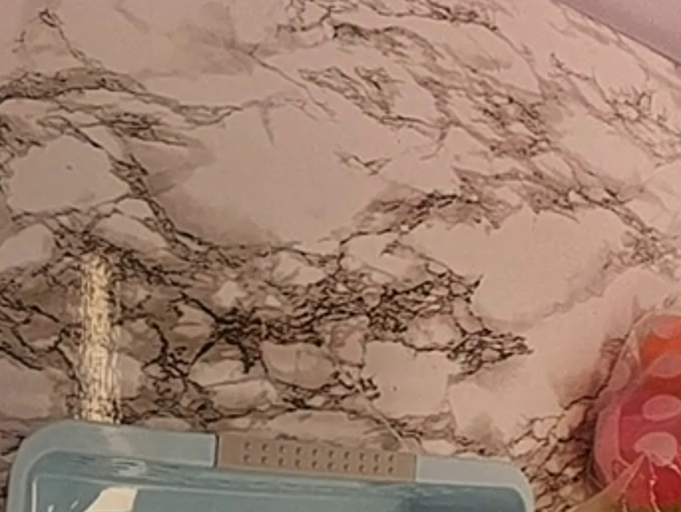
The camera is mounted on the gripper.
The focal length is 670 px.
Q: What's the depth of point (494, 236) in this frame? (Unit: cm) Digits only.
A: 42.7
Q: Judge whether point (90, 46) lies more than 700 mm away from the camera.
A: nope
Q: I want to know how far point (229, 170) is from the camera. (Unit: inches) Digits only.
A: 13.6
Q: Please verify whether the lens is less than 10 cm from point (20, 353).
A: nope
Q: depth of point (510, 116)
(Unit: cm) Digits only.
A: 47.7
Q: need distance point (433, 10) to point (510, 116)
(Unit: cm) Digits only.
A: 9.5
